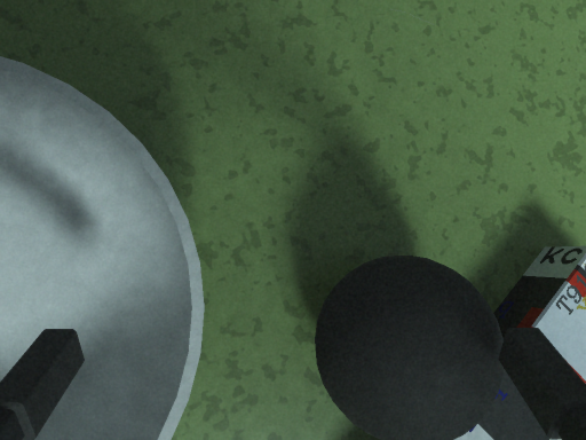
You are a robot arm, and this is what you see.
**Question:** Is the ball @ (409, 350) less than 20 centimetres away from where the picture was taken? Return a boolean.
**Answer:** True

**Question:** Estimate how far the ball @ (409, 350) lies from pixel (218, 61) in the physical scene. Use cm.
**Answer:** Approximately 12 centimetres

**Question:** Relative to the camera, is pixel (15, 81) nearer than pixel (342, 60)? Return a boolean.
**Answer:** True

